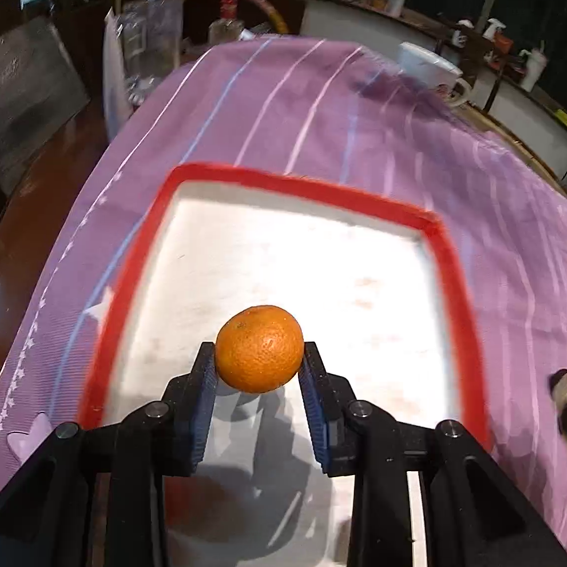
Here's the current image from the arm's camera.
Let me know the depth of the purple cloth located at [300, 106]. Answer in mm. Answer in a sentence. The purple cloth located at [300, 106] is at a depth of 264mm.
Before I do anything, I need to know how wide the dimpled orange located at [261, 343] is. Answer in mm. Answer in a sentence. Width-wise, the dimpled orange located at [261, 343] comes in at 32mm.
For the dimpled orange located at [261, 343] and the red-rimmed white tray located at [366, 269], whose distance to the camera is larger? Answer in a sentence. Of the dimpled orange located at [261, 343] and the red-rimmed white tray located at [366, 269], the one farther from the camera is the red-rimmed white tray.
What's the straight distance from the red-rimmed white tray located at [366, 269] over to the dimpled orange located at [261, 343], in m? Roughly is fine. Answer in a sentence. The distance from the red-rimmed white tray located at [366, 269] to the dimpled orange located at [261, 343] is 0.13m.
